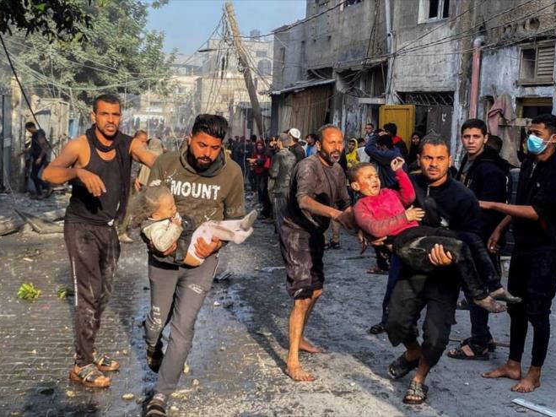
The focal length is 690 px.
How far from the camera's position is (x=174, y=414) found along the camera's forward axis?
468cm

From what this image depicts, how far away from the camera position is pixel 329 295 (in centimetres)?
828

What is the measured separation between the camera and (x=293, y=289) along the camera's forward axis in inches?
217

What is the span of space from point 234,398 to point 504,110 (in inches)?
358

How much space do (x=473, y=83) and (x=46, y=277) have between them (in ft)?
29.1

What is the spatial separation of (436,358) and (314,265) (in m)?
1.28

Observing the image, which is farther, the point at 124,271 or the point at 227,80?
the point at 227,80

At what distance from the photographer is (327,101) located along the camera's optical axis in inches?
924

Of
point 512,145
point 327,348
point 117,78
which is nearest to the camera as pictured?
point 327,348

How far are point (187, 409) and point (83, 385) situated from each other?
0.90 m

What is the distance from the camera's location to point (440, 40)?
15388mm

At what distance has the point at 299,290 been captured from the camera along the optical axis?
18.0 ft

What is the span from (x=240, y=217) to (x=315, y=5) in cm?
2292

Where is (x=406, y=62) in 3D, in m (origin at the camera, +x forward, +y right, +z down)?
(16.92, 3.17, -3.62)

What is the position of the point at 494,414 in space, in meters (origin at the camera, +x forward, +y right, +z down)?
(4.70, 1.50, 1.43)

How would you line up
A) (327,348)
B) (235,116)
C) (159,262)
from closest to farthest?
(159,262) → (327,348) → (235,116)

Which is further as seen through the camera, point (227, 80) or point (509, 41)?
point (227, 80)

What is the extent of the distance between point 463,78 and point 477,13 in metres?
1.31

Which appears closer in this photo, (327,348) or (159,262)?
(159,262)

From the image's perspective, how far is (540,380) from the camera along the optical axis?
17.6 ft

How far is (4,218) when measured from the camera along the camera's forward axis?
563 inches

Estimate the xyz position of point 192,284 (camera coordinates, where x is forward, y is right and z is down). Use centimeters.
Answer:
(463, -57, 50)

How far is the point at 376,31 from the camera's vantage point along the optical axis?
19456 mm
